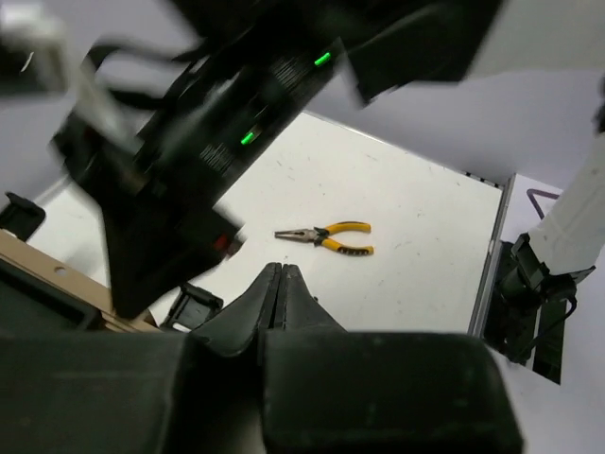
From the fingertips, the distance to the black latch near [22, 217] comes to four hundred thirty-six millimetres.
